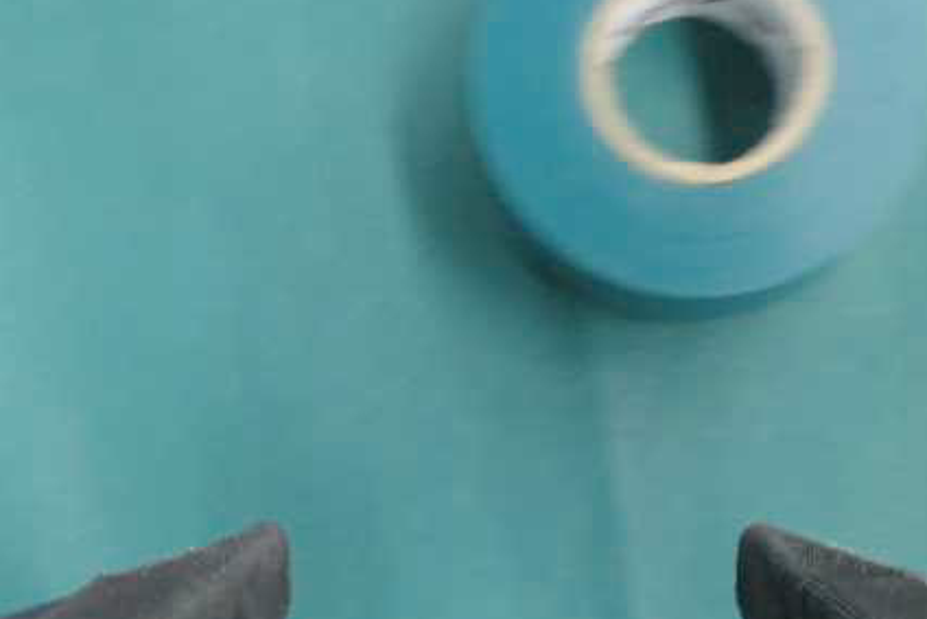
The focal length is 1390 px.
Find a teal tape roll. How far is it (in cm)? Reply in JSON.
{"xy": [665, 228], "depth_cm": 21.1}
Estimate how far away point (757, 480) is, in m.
0.226
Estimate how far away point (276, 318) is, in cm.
22.9
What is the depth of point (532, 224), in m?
0.212
